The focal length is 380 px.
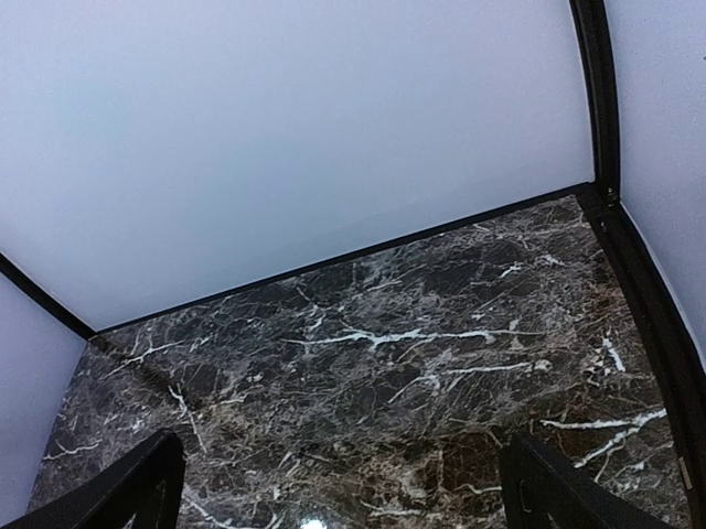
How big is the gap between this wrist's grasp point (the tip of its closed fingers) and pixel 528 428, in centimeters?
26.9

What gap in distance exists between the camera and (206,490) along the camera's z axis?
0.392 meters

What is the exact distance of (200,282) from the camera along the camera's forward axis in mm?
673

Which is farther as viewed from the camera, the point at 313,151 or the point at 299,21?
the point at 313,151

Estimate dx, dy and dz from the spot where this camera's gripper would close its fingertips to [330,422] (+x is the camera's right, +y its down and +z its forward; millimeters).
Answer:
(-14, 119, 293)

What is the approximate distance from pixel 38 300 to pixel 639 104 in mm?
1233

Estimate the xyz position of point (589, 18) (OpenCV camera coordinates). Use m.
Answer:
(0.260, -0.260, 0.279)

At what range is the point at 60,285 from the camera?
2.454 feet

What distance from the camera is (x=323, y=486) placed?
33.9 centimetres

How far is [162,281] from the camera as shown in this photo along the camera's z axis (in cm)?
68.2

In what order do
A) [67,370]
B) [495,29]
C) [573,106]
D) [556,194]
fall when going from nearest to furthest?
[495,29]
[573,106]
[556,194]
[67,370]

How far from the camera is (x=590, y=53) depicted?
0.309m

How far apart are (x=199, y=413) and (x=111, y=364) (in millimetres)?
360

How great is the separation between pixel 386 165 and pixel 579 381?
13.19 inches

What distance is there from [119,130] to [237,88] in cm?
19.6

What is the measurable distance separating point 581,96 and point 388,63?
0.782 ft

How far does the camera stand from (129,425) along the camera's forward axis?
537 millimetres

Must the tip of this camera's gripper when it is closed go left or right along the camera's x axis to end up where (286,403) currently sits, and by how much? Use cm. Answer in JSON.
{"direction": "left", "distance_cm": 6.8}

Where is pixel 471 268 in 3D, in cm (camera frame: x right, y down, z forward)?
(15.4, 0.3, 43.3)

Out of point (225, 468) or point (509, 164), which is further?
point (509, 164)

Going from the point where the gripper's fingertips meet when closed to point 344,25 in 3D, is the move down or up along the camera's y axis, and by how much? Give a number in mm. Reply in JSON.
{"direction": "up", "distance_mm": 305}

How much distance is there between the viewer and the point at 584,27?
11.40 inches

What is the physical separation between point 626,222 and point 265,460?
1.690 ft

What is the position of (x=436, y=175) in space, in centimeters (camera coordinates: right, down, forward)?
(12.1, -11.6, 46.9)

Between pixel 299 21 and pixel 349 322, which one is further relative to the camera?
pixel 349 322

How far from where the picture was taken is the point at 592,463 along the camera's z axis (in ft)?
0.771

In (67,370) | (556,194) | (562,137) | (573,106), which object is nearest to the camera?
(573,106)
